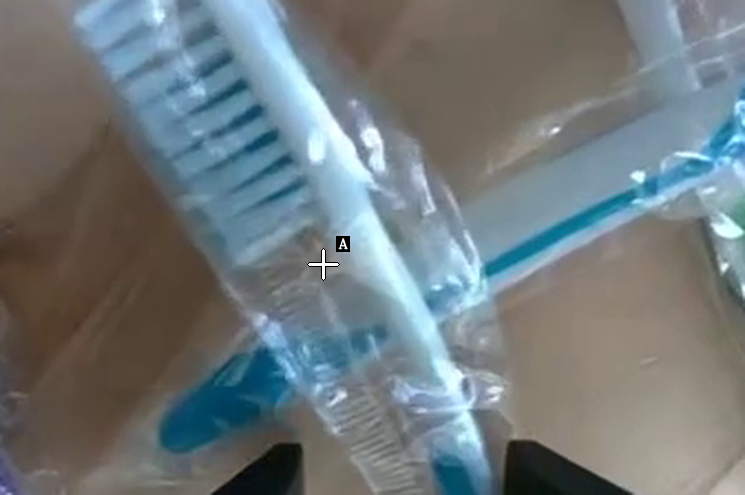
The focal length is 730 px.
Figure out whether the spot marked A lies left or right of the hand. left
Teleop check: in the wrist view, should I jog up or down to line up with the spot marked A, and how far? up: 3.7 centimetres
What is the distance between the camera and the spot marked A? ~8.0 centimetres
